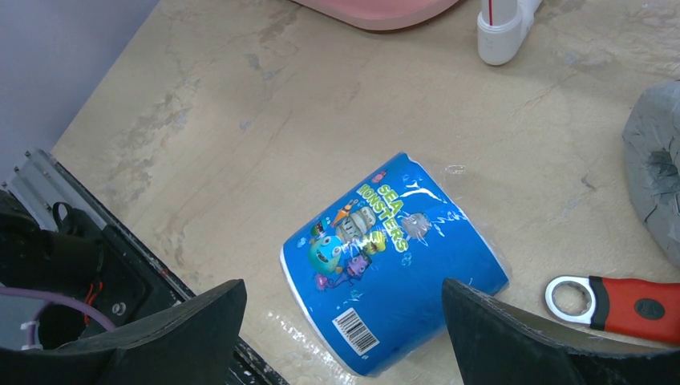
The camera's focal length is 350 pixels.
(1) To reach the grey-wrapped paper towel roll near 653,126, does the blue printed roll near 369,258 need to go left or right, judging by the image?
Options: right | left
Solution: right
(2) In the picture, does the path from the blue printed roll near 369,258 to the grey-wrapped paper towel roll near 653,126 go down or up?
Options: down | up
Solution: up
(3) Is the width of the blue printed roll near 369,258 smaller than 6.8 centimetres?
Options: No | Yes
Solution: No
